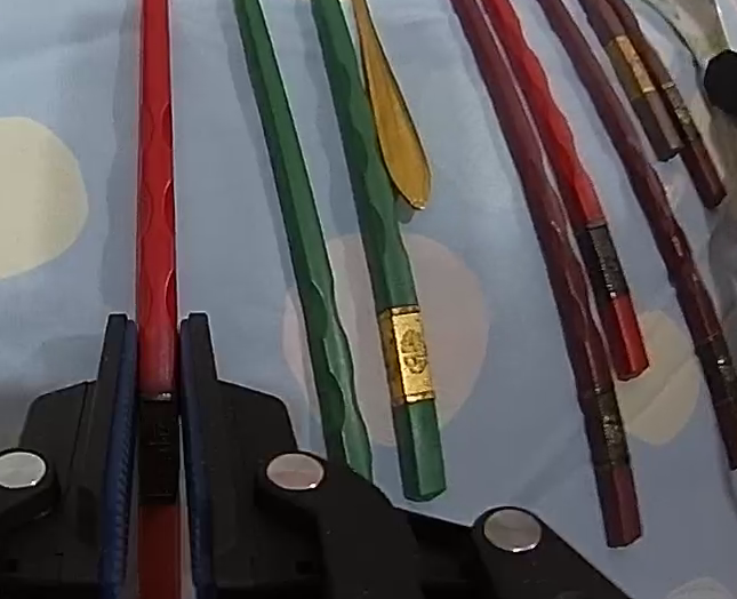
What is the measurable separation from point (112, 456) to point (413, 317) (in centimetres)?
8.1

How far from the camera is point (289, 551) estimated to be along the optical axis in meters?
0.07

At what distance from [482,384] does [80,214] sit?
9.4cm

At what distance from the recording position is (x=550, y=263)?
172mm

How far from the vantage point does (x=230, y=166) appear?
0.478 feet

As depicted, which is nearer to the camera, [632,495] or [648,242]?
[632,495]

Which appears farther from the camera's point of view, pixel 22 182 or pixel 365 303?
pixel 365 303

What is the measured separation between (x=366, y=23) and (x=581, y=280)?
8.5 centimetres

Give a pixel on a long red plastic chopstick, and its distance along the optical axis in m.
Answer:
[153, 5], 0.145 m

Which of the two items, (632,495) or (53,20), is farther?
(632,495)

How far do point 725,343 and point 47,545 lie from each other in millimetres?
180

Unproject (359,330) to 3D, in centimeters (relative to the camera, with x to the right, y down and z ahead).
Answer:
(-0.2, 0.7, 14.8)

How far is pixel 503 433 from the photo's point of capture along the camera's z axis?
0.511 feet

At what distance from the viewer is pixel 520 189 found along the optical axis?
0.17m

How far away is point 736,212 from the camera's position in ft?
0.69

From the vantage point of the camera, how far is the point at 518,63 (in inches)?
7.27

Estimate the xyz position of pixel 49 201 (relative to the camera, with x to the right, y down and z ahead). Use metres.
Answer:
(-0.063, -0.018, 0.128)

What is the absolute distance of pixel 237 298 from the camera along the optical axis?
0.14 m
